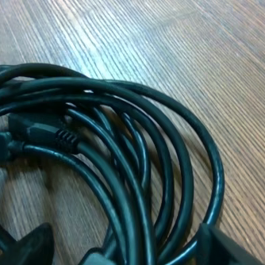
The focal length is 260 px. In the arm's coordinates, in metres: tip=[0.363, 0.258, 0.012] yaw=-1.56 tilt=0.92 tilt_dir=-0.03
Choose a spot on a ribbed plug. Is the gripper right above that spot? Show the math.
Ribbed plug: pixel (49, 136)
Where the gripper would land: (128, 236)
Offset right in the picture ~ -0.037 m
Offset up in the picture ~ 0.044 m
Picture right, in the arm's axes = (cos(yaw), sin(yaw)) = (cos(-1.56), sin(-1.56)) = (0.011, -1.000)
Picture up, in the arm's axes = (-sin(yaw), cos(yaw)) = (1.000, 0.011)
Move = offset right * picture right + offset up * picture up = -0.037 * (0.011, -1.000) + 0.044 * (1.000, 0.011) = (0.044, 0.037) m
Target = tip + move = (0.363, 0.258) + (0.044, 0.037) = (0.407, 0.295) m
Distance to move = sqrt(0.044**2 + 0.037**2) = 0.057 m
Lined up (within 0.02 m)? 0.057 >= 0.02, so no
